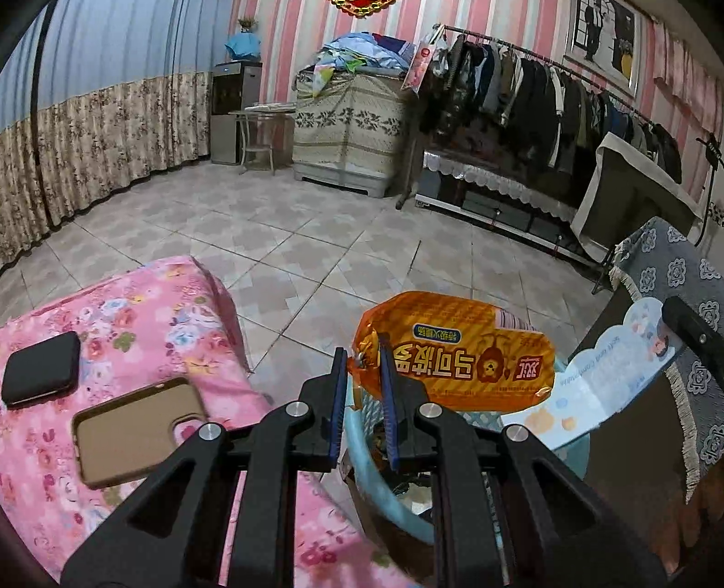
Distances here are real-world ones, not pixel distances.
What's the straight distance from point <356, 307> over to point <287, 151>? Reply in plain English. Answer: Close to 180.9 cm.
farther from camera: point <495, 241> or point <287, 151>? Reply in plain English. Answer: Point <287, 151> is farther.
What's the as-the-crow-flies distance from point <302, 349> to point <574, 329>? Reply in plain English. Answer: Around 126.5 cm, point to point.
What's the z-distance of point <529, 279> from the camera? Reply in plain English. Answer: 139.8 cm, roughly.
I'd like the distance from the camera to point <338, 297>. Reply in plain English. Answer: It's 105.2 cm away.
Distance from point <495, 241> to point <338, 297>? Reply in plain English. Answer: 121.4 cm
Tell me the distance from the viewpoint to point <574, 329>. Reply in plain English. Answer: Roughly 111.4 cm from the viewpoint.
Please report the distance between the lens and point <356, 307>. Reply in plain English. Answer: 102.7 cm or so.
